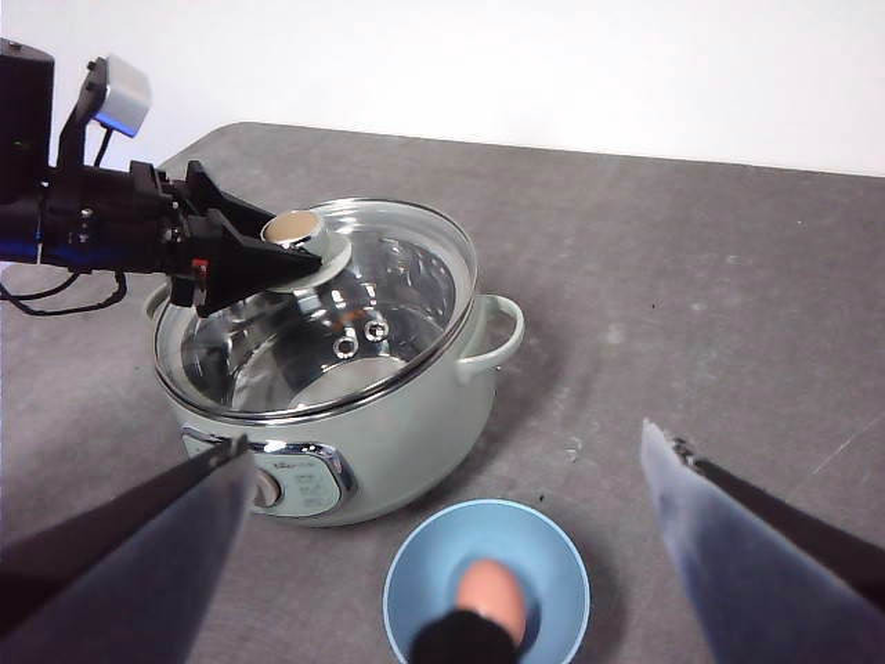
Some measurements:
Query: How wide is the egg from the gripper's point of view (cm)? Tell me briefly.
Result: The egg: about 3.0 cm.
Query: How much length does the egg have (cm)? Tell me briefly.
Result: Roughly 4.3 cm at its longest.
Query: What depth does the camera see the egg at (cm)? Answer in a sentence.
Result: It's about 37.6 cm away.
